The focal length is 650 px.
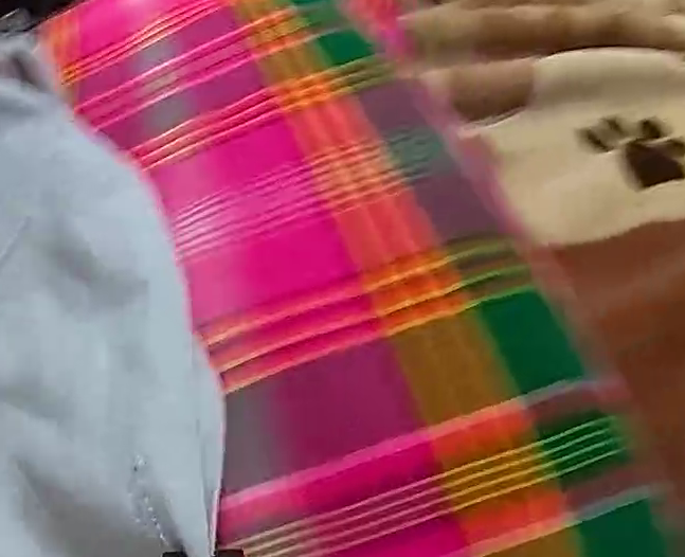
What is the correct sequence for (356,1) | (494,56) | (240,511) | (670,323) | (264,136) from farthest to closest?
(494,56) → (670,323) → (356,1) → (264,136) → (240,511)

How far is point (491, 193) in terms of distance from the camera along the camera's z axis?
0.240 meters

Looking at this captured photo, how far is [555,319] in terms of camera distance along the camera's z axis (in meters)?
0.198

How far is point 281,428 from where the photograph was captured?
7.62 inches

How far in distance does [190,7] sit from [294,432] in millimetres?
328

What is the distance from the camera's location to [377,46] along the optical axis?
322mm

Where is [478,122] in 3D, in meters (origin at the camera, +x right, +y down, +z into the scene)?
(0.144, -0.164, 0.657)

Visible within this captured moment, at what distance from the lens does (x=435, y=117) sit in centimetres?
27.6

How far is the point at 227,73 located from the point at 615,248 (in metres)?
0.361

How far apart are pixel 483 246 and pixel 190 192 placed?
0.129m

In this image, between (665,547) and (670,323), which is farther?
(670,323)

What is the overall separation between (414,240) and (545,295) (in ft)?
0.168

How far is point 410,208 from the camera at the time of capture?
0.242 meters

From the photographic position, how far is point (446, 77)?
2.206ft

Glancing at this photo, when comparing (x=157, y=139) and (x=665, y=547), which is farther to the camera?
(x=157, y=139)

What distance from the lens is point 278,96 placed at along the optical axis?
12.20 inches

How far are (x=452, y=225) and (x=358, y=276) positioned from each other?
40 mm

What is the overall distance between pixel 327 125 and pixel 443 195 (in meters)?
0.071

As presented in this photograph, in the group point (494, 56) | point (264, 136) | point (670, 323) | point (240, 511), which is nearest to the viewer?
point (240, 511)

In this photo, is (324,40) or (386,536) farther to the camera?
(324,40)

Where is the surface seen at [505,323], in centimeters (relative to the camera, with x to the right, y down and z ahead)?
(5.2, 1.3, 20.1)

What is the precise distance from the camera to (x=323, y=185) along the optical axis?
26.0 centimetres

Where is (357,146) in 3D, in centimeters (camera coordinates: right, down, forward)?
(0.7, -5.5, 27.1)
